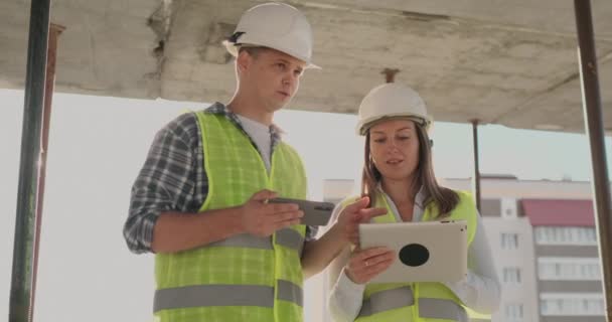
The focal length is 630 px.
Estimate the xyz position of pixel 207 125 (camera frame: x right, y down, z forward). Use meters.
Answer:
(-0.34, -0.12, 2.17)

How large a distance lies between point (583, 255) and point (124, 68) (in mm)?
36735

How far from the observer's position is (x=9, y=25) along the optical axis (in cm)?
472

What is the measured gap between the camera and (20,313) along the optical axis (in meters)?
2.15

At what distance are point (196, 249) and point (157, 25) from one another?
3077 millimetres

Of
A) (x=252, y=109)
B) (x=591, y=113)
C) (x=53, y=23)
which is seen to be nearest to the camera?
(x=252, y=109)

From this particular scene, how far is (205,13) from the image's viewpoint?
466 centimetres

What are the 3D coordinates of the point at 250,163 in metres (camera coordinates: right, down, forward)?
(-0.19, 0.01, 2.15)

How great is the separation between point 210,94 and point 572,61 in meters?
3.47

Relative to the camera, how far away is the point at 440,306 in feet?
7.96

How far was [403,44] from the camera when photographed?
5.27 metres

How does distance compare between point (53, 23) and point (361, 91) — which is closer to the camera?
point (53, 23)

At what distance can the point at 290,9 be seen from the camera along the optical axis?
2.54m

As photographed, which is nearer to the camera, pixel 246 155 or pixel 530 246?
pixel 246 155

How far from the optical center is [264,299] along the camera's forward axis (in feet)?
6.66

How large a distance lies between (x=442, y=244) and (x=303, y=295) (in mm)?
522

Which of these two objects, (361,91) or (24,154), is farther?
(361,91)

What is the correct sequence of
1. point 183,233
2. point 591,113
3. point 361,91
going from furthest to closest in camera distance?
point 361,91 > point 591,113 > point 183,233

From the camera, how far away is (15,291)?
2.14 m

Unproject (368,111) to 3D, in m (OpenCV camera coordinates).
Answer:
(0.28, -0.22, 2.77)

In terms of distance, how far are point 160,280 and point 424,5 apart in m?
3.11

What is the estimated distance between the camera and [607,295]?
377 centimetres

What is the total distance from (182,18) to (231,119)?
2.73 m
